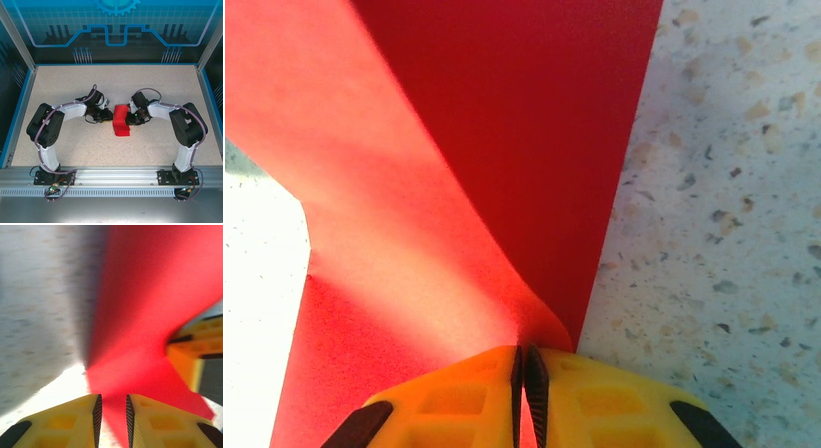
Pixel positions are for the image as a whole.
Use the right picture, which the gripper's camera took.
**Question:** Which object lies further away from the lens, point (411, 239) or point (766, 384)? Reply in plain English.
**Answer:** Ranking point (411, 239) and point (766, 384) by depth, the farther comes out as point (411, 239).

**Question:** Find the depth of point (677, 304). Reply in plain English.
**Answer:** Along the camera's viewing axis, point (677, 304) is 71 mm out.

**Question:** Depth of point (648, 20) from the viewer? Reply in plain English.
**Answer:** From the lens, point (648, 20) is about 60 mm away.

